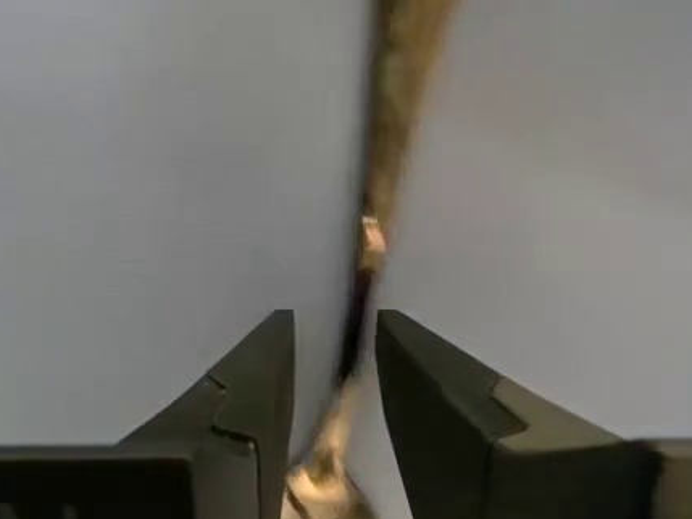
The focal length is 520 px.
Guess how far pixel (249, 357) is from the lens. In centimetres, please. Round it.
8
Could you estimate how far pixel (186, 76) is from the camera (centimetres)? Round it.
10
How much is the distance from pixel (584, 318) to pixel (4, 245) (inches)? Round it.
5
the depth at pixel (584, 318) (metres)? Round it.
0.12
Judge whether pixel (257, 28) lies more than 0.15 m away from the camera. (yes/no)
no
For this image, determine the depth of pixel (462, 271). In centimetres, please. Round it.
12
